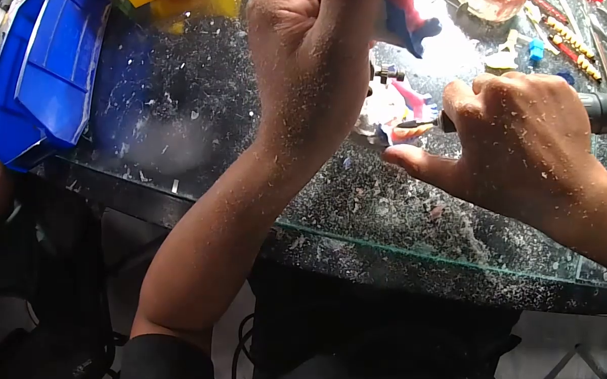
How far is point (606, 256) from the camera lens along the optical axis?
4.50 inches

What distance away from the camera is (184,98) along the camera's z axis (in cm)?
27.9

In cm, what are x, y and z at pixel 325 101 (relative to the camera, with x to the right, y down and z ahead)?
(0.8, -3.7, 12.7)

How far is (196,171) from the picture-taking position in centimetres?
27.2

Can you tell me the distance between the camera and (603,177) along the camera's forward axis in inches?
4.30

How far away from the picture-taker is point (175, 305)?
0.690ft

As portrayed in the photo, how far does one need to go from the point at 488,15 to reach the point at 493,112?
177 mm

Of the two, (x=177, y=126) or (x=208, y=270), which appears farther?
(x=177, y=126)

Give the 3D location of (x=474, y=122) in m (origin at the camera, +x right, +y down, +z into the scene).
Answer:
(0.088, -0.037, 0.143)

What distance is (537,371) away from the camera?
81.0 cm

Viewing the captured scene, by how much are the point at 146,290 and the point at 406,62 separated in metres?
0.297

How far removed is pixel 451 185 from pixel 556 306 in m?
0.190

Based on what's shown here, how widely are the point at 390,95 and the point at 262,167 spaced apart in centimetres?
11.6

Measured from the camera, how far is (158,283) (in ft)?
0.702

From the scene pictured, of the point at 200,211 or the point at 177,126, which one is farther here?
the point at 177,126

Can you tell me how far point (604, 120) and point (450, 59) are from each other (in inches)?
6.40

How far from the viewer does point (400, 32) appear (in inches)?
4.34

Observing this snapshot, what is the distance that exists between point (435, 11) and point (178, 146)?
302mm

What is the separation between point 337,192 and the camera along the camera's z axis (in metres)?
0.249

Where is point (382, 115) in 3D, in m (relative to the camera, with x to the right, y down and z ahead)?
(0.054, -0.053, 0.210)
